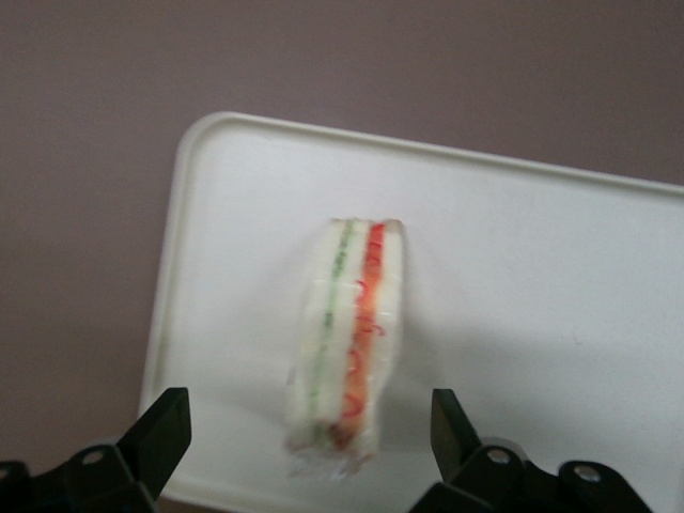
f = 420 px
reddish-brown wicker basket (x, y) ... not in view
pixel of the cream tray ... [534, 290]
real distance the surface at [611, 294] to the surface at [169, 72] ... 33 centimetres
